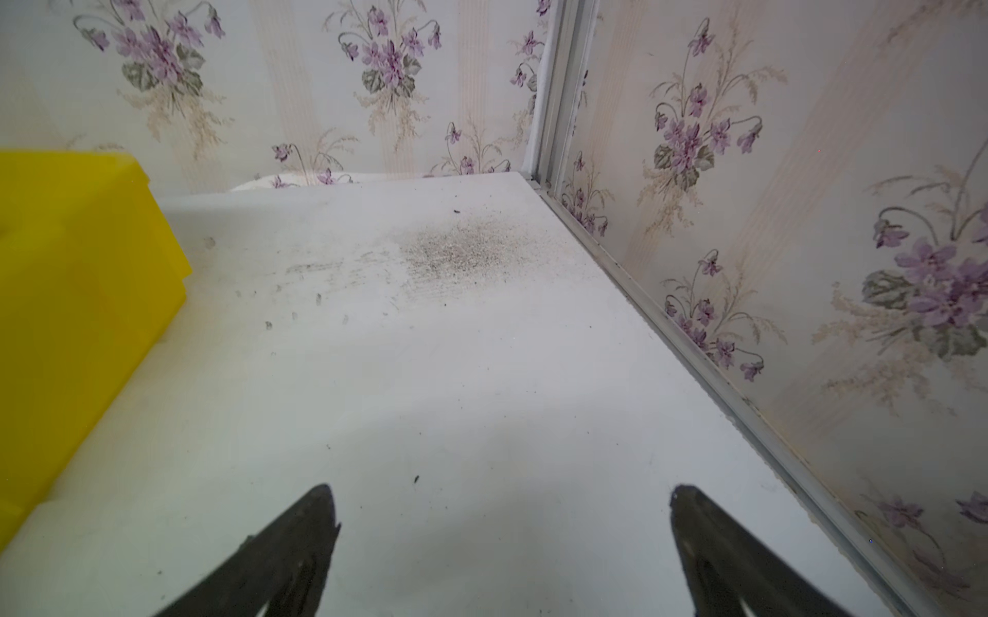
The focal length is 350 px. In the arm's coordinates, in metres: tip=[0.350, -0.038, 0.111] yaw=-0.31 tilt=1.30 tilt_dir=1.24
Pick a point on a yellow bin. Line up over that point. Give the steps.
Yellow bin: pixel (94, 266)
Spot straight below the gripper: (483, 590)
Offset right in the picture ~ -0.212 m
Offset up in the picture ~ 0.115 m
Picture right, in the arm's axes = (cos(yaw), sin(yaw)) = (cos(-0.31), sin(-0.31)) = (0.952, -0.305)
Picture up, in the arm's axes = (-sin(yaw), cos(yaw)) = (0.305, 0.952)
Move = offset right * picture right + offset up * picture up = -0.212 * (0.952, -0.305) + 0.115 * (0.305, 0.952) = (-0.167, 0.174) m
Goal = tip + move = (0.350, -0.038) + (-0.167, 0.174) = (0.183, 0.136) m
Length of the move = sqrt((-0.167)**2 + 0.174**2) = 0.241 m
Lined up before the move (within 0.02 m)? 0.241 >= 0.02, so no
